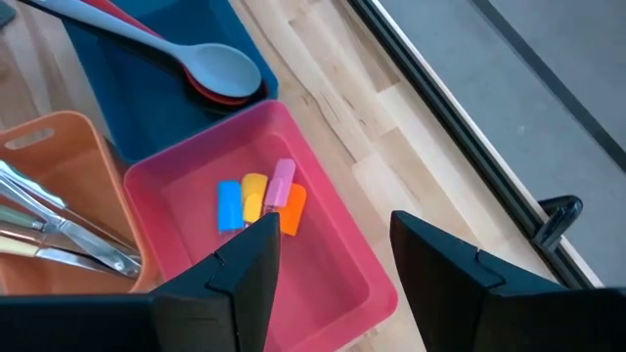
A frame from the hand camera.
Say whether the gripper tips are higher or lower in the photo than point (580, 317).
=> higher
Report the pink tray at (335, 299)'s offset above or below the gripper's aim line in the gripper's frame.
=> down 20.4 cm
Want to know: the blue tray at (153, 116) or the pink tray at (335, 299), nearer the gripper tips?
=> pink tray
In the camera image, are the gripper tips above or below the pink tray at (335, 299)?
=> above
